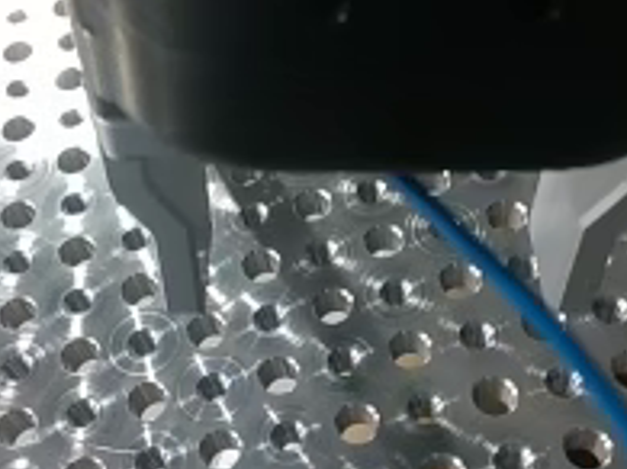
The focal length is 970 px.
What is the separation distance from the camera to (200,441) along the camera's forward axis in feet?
0.652

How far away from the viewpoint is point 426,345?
208mm

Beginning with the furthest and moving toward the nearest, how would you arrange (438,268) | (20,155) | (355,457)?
(20,155)
(438,268)
(355,457)

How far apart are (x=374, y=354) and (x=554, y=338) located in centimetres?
3.7

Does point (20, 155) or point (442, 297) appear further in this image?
point (20, 155)

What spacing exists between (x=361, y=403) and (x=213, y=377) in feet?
0.106

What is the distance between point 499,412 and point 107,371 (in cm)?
8.4

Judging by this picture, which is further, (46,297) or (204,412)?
(46,297)

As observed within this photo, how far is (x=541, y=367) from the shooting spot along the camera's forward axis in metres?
0.199

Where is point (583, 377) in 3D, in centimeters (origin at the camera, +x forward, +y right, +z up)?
(19.5, 5.4, -2.9)

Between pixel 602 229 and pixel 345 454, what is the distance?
0.071 m

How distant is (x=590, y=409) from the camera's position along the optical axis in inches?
7.59

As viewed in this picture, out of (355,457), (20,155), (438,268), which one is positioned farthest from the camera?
(20,155)

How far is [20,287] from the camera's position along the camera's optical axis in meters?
0.226

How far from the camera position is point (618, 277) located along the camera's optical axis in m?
0.209

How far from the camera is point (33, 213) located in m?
0.239

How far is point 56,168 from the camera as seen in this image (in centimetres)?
24.5

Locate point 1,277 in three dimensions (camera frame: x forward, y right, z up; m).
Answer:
(0.228, -0.073, -0.010)

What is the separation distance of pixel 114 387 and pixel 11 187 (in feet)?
0.214

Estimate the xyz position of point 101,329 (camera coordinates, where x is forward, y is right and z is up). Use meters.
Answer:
(0.217, -0.047, -0.021)

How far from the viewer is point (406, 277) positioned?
215 millimetres

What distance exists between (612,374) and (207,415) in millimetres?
84

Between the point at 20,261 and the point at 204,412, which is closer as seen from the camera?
the point at 204,412
